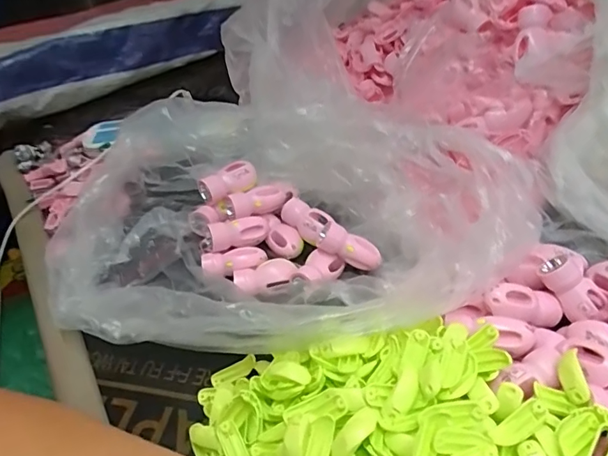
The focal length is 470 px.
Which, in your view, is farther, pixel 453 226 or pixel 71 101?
pixel 71 101

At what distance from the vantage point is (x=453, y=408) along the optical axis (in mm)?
308

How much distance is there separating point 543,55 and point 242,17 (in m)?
0.34

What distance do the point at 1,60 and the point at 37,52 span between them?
0.05m

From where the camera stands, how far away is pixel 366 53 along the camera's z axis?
2.319 feet

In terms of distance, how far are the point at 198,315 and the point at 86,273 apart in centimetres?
14.6

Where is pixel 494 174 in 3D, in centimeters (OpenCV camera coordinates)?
(16.9, -4.8, 42.1)

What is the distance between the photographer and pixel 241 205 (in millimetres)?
518

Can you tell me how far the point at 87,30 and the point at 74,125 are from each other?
15.3 centimetres

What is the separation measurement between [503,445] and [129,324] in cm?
30.2

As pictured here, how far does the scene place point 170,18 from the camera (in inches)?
32.67

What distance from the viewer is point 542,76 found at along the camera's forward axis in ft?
1.65

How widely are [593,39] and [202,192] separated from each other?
432 mm

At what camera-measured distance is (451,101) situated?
51.7 cm

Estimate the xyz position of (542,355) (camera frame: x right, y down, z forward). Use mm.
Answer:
(181, 97, 359)

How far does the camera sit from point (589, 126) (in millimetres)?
468

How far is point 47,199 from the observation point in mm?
612

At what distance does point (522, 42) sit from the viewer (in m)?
0.51

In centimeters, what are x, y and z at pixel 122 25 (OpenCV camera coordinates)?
(-30.3, -33.7, 78.8)

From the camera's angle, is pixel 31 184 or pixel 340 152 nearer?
pixel 340 152

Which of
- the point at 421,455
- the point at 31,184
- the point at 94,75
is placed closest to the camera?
the point at 421,455

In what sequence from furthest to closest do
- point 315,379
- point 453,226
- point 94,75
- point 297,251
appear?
point 94,75
point 297,251
point 453,226
point 315,379

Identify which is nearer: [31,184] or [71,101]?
[31,184]
